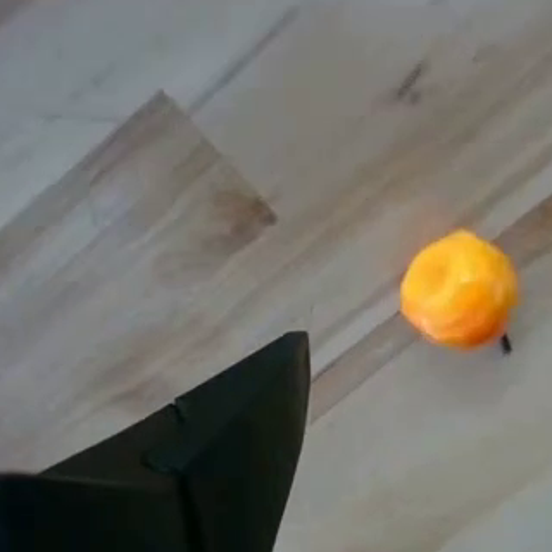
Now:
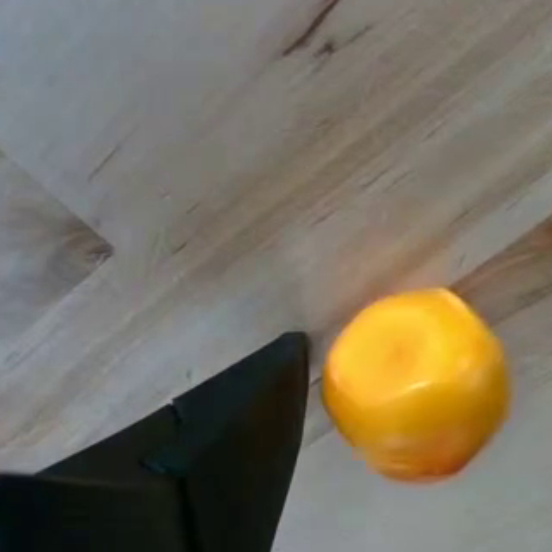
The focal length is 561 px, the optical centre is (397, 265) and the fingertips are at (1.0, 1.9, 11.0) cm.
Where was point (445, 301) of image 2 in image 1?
[470, 239]
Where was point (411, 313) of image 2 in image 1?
[449, 247]
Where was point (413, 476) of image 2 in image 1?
[453, 345]
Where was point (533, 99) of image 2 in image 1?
[532, 127]
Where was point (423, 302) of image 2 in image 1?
[457, 241]
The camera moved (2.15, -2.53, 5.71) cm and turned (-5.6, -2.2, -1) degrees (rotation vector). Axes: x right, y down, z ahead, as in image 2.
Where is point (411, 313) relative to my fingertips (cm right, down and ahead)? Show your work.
Match in image 1: (449, 247)
Lens distortion: small
Without the rotation = (449, 247) rotated by (5.6, 2.2, 1) degrees = (472, 193)
Disparity in y = 193 - 313 = -120 px
Pixels from centre = 193 - 265 = -72 px
Depth = (focal length × move down - pixels from centre × move ahead) / disparity = (561 × (-2.53) - (-72) × 5.71) / (-120) = (-1419.33 - (-411.12)) / (-120) = -1008.21 / (-120) = 8.4 cm
Right of the camera = (x - centre x) × depth / focal length = (411 - 397) × 8.4 / 561 = 0.2 cm
Down from the camera = (y - centre y) × depth / focal length = (313 - 265) × 8.4 / 561 = 0.7 cm
Offset = (right, down, depth) - fingertips = (0.2, 0.7, 8.4) - (1.0, 1.9, 11.0) = (-0.8, -1.2, -2.6) cm
Between the fingers? no
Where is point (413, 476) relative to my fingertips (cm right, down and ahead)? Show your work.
Match in image 1: (453, 345)
Lens distortion: small
Without the rotation = (453, 345) rotated by (5.6, 2.2, 1) degrees = (473, 291)
Disparity in y = 291 - 476 = -185 px
Pixels from centre = 291 - 265 = 26 px
Depth = (focal length × move down - pixels from centre × move ahead) / disparity = (561 × (-2.53) - 26 × 5.71) / (-185) = (-1419.33 - 148.46) / (-185) = -1567.79 / (-185) = 8.5 cm
Right of the camera = (x - centre x) × depth / focal length = (413 - 397) × 8.5 / 561 = 0.2 cm
Down from the camera = (y - centre y) × depth / focal length = (476 - 265) × 8.5 / 561 = 3.2 cm
Offset = (right, down, depth) - fingertips = (0.2, 3.2, 8.5) - (1.0, 1.9, 11.0) = (-0.8, 1.3, -2.5) cm
Between the fingers? maybe
